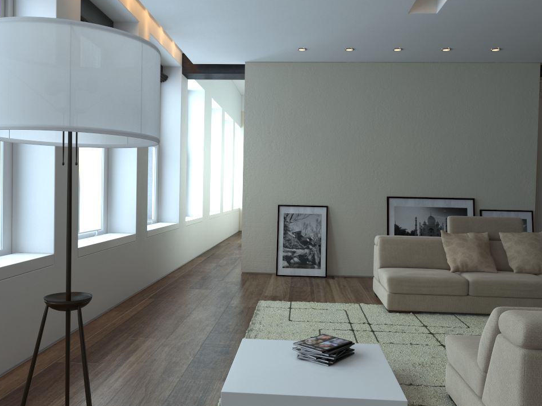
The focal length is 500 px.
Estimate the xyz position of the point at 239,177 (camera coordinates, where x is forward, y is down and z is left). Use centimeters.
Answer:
(1466, -74, 93)

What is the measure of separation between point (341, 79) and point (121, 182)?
3.38 metres

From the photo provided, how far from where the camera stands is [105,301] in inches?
185

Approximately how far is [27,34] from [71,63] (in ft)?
0.53

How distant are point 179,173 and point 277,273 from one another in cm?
210

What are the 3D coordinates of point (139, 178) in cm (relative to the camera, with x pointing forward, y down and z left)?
(561, -27, 147)

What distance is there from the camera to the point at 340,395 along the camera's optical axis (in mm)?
2448

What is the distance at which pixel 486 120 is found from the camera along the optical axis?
6.92m

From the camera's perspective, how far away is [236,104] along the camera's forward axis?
1354 cm

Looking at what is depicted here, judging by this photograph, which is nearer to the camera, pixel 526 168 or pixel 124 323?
pixel 124 323

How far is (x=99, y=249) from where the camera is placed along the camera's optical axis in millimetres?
4543

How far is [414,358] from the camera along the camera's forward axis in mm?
3552

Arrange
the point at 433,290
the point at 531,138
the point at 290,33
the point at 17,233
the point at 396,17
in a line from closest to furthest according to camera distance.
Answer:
the point at 17,233 < the point at 433,290 < the point at 396,17 < the point at 290,33 < the point at 531,138

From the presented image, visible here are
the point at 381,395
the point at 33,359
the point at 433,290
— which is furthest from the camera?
the point at 433,290

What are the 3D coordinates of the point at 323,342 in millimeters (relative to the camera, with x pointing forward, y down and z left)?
(3053, 845, -317)

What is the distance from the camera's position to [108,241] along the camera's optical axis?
476 cm

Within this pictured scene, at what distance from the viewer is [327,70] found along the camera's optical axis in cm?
704

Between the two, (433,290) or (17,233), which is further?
(433,290)

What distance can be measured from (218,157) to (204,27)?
569cm

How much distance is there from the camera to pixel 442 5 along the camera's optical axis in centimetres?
488

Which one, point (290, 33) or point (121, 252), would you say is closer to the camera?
point (121, 252)

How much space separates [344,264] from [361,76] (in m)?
2.63

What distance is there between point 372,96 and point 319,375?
199 inches
